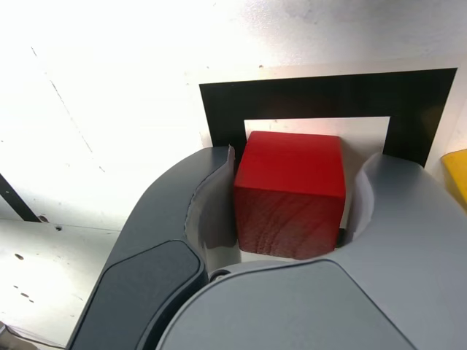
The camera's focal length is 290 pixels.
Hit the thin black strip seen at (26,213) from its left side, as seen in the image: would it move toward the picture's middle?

Yes.

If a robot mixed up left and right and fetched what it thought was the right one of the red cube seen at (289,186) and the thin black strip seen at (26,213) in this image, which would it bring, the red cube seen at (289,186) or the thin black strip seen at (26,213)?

The thin black strip.

